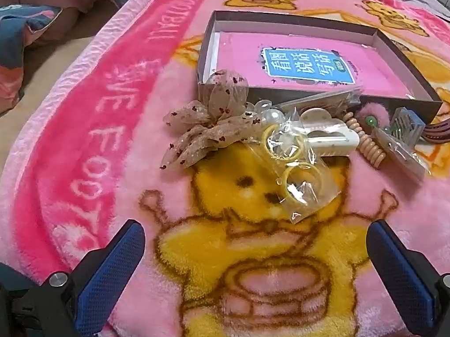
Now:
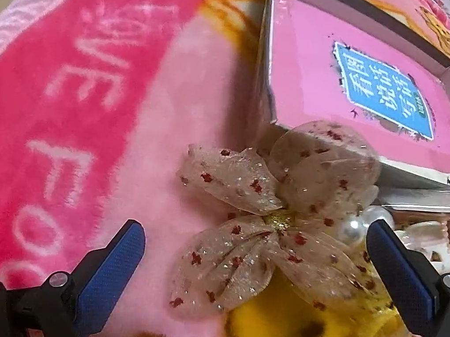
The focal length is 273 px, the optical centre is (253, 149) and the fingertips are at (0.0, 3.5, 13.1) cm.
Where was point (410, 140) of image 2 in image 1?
[327, 86]
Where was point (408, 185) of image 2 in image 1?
[298, 97]
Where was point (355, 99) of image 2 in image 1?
[274, 74]
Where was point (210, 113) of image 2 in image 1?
[182, 100]
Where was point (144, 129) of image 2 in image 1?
[148, 112]
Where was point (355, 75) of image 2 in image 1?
[276, 61]
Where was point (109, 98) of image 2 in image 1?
[129, 104]
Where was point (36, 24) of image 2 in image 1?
[81, 83]
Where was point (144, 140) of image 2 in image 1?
[148, 115]
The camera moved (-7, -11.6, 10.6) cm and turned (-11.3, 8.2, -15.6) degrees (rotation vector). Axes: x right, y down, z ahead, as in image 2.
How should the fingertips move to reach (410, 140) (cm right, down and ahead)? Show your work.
Match in image 1: (327, 86)
Lens distortion: too large to triangulate
Depth by eye ≈ 22.3 cm
Right of the camera ≈ 14.6 cm
Down from the camera ≈ -0.9 cm
Offset = (right, down, depth) - fingertips = (14.6, -0.9, 22.3) - (0.0, 3.5, 13.1) = (14.6, -4.4, 9.2) cm
Between the fingers? no
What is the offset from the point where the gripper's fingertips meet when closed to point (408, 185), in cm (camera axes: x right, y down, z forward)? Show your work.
Match in image 1: (298, 97)
Lens distortion: noticeable, but triangulation still works here
With the camera's turn undone = (298, 97) rotated by (11.3, -8.2, 15.6) degrees = (280, 50)
Parallax in y = 50 - 185 = -135 px
Pixels from centre = 50 - 149 = -99 px
Depth = (focal length * move down - pixels from centre * move ahead) / parallax = (273 * (-11.6) - (-99) * 10.6) / (-135) = (-3166.8 - (-1049.4)) / (-135) = -2117.4 / (-135) = 15.7 cm
Right of the camera ≈ 10.2 cm
Down from the camera ≈ 2.4 cm
Offset = (right, down, depth) - fingertips = (10.2, 2.4, 15.7) - (0.0, 3.5, 13.1) = (10.2, -1.1, 2.6) cm
Between the fingers? no
